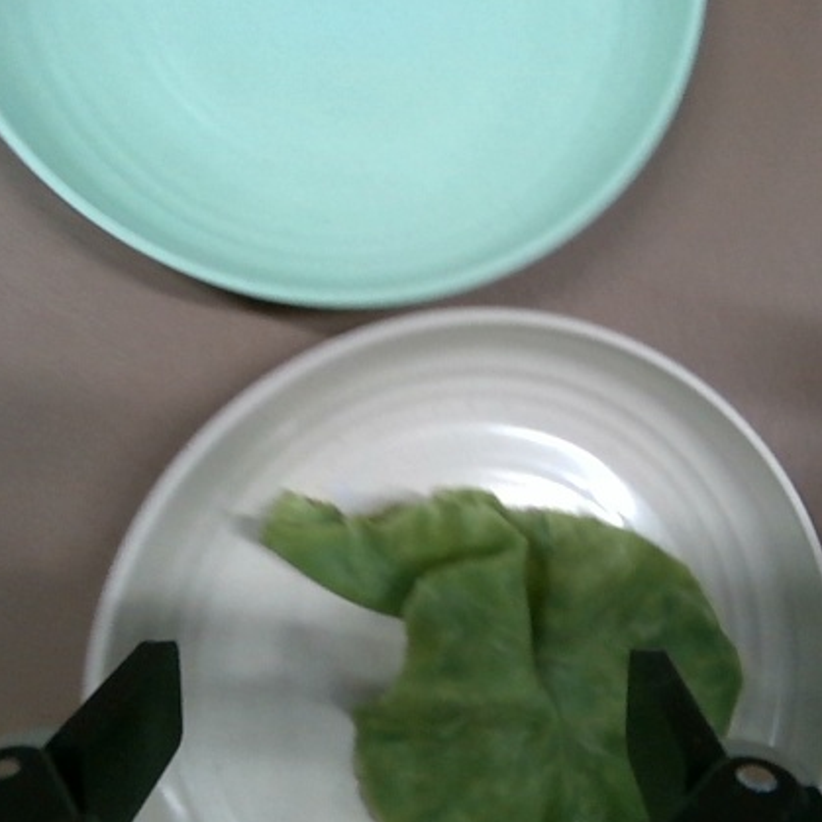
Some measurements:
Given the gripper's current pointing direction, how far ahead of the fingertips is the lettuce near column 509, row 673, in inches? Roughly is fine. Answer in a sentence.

Along where the gripper points, the separation between its tips and the lettuce near column 509, row 673 is 1 in.

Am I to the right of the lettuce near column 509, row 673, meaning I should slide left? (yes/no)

No

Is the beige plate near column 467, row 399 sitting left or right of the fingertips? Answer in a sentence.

To reach the beige plate near column 467, row 399, the hand has to go right.

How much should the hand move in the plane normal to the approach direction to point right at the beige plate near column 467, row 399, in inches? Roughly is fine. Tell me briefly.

It's 1 in right and 2 in up.

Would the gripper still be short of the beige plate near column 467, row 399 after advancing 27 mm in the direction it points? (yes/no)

Yes

